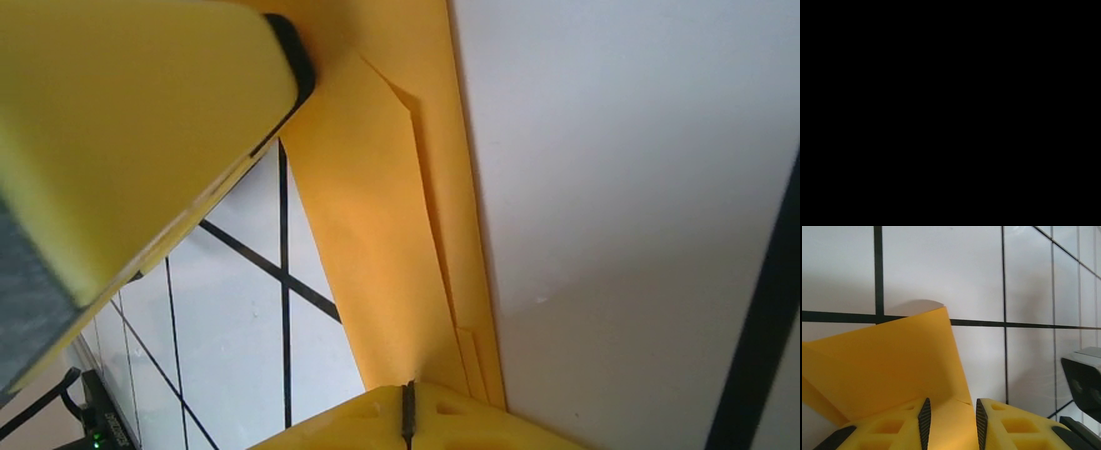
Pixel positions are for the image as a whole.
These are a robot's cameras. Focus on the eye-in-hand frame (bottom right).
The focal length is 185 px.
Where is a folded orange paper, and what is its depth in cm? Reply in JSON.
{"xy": [891, 361], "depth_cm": 7.8}
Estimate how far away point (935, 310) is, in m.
0.094
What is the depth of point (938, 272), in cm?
10.6
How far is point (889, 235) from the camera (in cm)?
8.8
